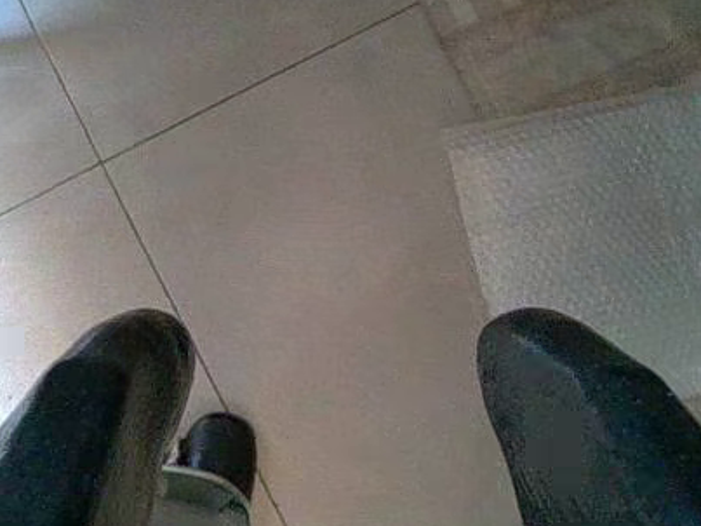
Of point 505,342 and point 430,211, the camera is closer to point 505,342.
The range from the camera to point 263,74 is 68.2 centimeters.
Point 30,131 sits 64.5 centimeters from the camera.
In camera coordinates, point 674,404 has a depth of 7.4 centimeters.
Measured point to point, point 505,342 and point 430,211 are 60.2 centimeters apart.
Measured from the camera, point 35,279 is 63.3 centimeters away.
